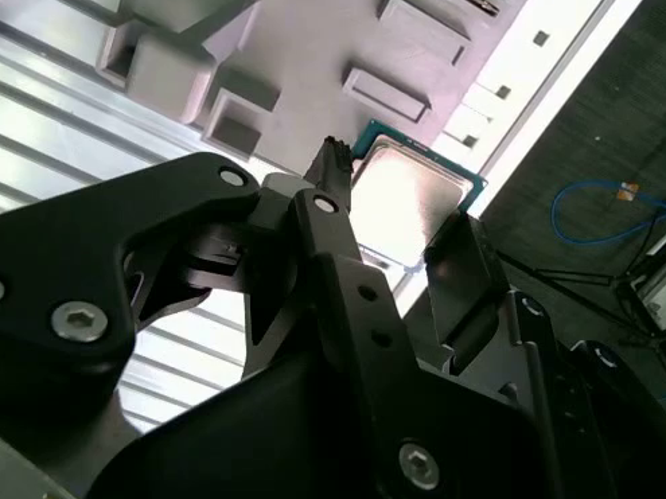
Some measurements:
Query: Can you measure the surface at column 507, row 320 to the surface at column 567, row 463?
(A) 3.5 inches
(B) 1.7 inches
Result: B
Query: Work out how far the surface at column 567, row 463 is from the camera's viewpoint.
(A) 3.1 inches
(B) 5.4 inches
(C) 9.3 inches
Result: A
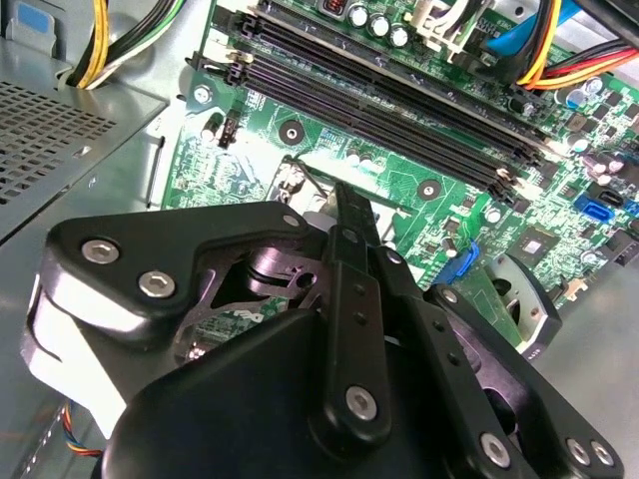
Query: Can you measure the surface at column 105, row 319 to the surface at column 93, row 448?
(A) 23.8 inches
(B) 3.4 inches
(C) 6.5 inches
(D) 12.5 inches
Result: C
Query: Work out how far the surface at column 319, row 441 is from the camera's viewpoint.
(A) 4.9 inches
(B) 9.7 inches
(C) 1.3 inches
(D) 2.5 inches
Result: D
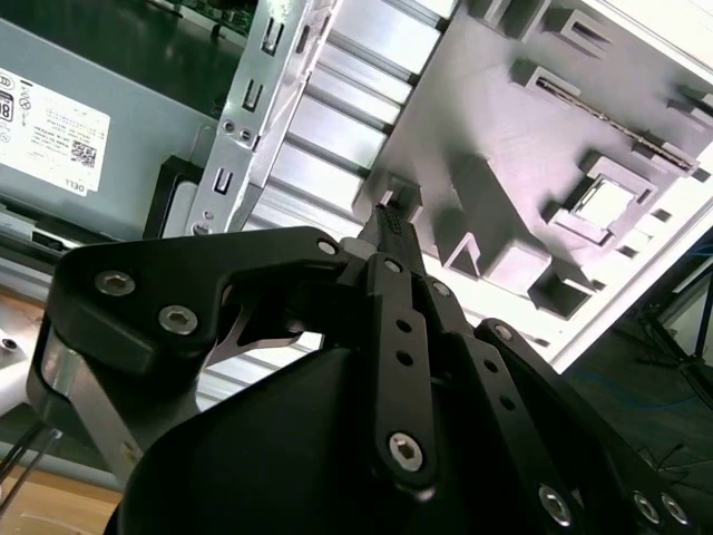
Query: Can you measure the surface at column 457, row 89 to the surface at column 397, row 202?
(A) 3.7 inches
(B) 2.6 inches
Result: A
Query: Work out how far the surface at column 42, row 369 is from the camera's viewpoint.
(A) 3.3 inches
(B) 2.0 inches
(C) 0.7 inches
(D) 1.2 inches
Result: A
